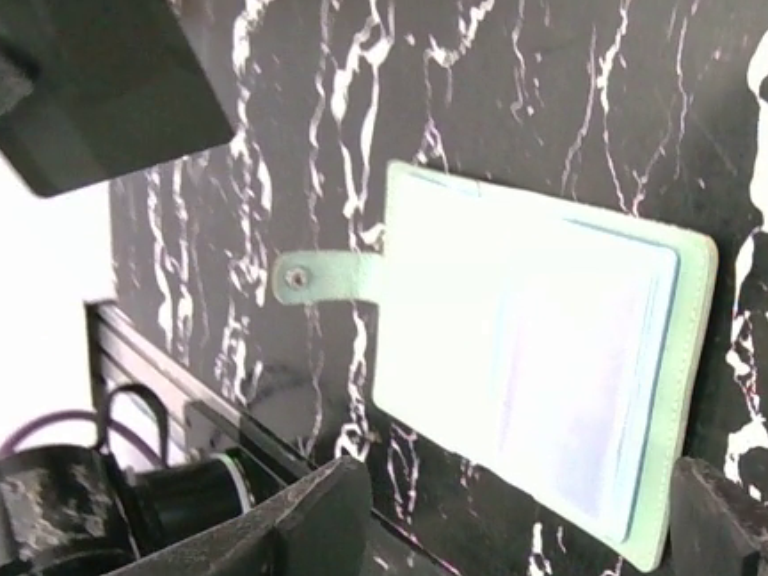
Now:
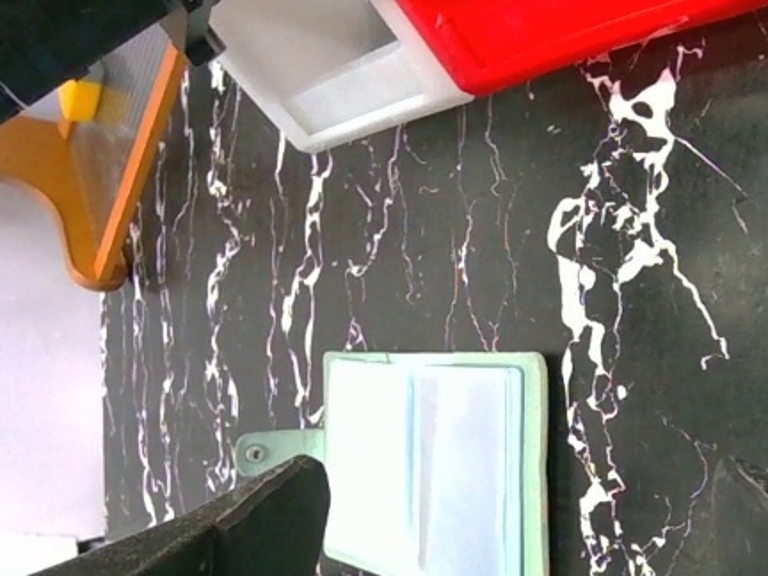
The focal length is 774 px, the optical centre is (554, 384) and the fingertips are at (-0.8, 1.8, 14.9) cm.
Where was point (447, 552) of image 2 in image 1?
[535, 449]
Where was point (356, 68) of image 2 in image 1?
out of view
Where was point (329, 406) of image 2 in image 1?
[389, 229]
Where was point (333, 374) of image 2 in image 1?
[398, 190]
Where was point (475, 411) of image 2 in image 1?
[599, 291]
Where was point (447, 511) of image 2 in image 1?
[541, 401]
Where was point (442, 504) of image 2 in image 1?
[536, 393]
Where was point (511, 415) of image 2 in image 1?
[652, 309]
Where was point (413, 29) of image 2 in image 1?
out of view
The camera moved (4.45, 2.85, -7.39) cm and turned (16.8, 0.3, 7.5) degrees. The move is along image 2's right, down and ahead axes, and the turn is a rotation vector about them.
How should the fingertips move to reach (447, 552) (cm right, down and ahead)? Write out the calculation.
In image 1: (535, 449)
Lens distortion: small
With the camera's turn undone = (535, 449) rotated by (-16.8, -0.3, -7.5) degrees = (554, 692)
Shift in y = 692 - 552 = 140 px
Pixels from centre = 692 - 384 = 308 px
Depth = (focal length · move down - pixels from centre · move ahead) / shift = (774 · 2.85 - 308 · (-7.39)) / 140 = (2205.9 - (-2276.12)) / 140 = 4482.02 / 140 = 32.0 cm
Right of the camera = (x - centre x) · depth / focal length = (447 - 554) · 32.0 / 774 = -4.4 cm
Down from the camera = (y - centre y) · depth / focal length = (552 - 384) · 32.0 / 774 = 6.9 cm
From the fingertips = (right, down, depth) - fingertips = (-4.4, 6.9, 32.0) - (-0.8, 1.8, 14.9) = (-3.6, 5.1, 17.1) cm
Between the fingers? no
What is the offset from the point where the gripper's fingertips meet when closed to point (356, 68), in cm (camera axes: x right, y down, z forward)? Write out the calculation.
In image 1: out of view, so can't triangulate
Depth by eye ≈ 29.7 cm
Right of the camera = (x - centre x) · depth / focal length = (356 - 554) · 29.7 / 774 = -7.6 cm
Down from the camera = (y - centre y) · depth / focal length = (68 - 384) · 29.7 / 774 = -12.1 cm
From the fingertips = (right, down, depth) - fingertips = (-7.6, -12.1, 29.7) - (-0.8, 1.8, 14.9) = (-6.8, -13.9, 14.8) cm
Between the fingers? no
